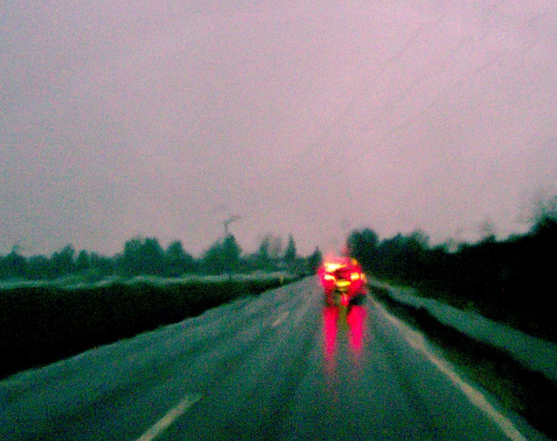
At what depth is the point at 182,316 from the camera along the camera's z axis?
67.6ft

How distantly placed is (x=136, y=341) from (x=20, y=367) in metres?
3.07

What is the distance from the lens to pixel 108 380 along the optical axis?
7.81 meters

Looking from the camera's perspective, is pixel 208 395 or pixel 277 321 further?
pixel 277 321

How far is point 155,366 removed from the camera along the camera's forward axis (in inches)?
337

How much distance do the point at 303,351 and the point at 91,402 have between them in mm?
3946

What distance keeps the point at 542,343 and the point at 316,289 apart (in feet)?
39.9

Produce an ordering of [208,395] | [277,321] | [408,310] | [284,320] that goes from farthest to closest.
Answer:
1. [408,310]
2. [284,320]
3. [277,321]
4. [208,395]

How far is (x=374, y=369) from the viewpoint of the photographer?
24.9 feet

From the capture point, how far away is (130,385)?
7.35 meters

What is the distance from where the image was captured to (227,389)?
22.0 feet

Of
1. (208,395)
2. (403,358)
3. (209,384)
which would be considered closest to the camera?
(208,395)

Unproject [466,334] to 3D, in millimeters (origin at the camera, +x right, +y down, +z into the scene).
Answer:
(4392, 2570, 11445)

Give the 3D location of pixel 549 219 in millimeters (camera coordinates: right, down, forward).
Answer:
(23201, -224, 42053)

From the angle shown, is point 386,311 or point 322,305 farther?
point 322,305

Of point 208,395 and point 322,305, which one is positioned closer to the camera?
point 208,395

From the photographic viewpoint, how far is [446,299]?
81.8 ft

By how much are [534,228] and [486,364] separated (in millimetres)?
37506

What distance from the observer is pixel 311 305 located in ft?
71.9

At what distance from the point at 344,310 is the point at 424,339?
11.1 m

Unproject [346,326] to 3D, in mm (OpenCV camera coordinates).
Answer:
(3023, 4429, 21766)

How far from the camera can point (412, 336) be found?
10.8 meters

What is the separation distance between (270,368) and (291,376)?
76 centimetres
